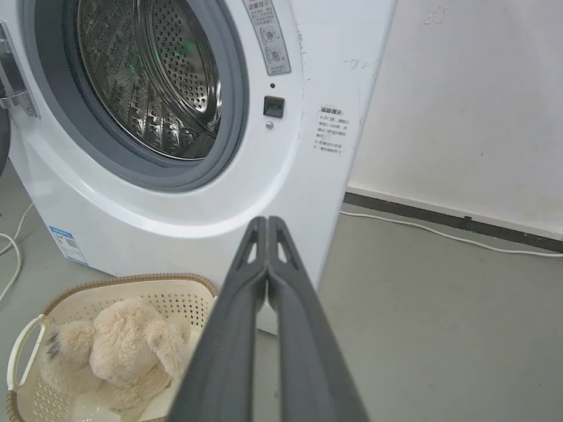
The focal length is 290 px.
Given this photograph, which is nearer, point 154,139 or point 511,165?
point 154,139

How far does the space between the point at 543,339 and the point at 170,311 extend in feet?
2.692

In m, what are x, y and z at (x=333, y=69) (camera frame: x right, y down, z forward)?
(0.046, -0.129, 0.263)

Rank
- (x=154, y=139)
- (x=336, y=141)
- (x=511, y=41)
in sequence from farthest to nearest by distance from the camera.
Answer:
(x=511, y=41) > (x=154, y=139) > (x=336, y=141)

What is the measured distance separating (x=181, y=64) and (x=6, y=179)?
36.02 inches

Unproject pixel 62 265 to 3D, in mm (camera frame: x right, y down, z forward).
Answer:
(-562, 141, 685)

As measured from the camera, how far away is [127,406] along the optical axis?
43.6cm

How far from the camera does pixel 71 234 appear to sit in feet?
1.918

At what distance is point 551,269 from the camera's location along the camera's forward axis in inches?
32.36

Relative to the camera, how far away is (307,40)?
0.254m

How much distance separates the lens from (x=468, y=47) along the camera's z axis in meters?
0.646

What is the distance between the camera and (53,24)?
0.366 meters

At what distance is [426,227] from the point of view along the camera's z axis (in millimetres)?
907

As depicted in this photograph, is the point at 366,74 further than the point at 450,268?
No

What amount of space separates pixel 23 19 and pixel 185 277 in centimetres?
45.1

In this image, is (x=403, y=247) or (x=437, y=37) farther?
(x=403, y=247)

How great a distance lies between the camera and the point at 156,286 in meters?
0.522

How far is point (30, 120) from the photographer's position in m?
0.435

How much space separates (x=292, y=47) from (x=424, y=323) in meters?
0.650

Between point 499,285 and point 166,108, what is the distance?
2.968 feet

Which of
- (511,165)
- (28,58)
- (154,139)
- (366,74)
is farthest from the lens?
(511,165)

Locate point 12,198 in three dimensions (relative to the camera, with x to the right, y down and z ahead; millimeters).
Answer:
(-898, -42, 867)

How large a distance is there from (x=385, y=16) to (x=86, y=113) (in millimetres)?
464
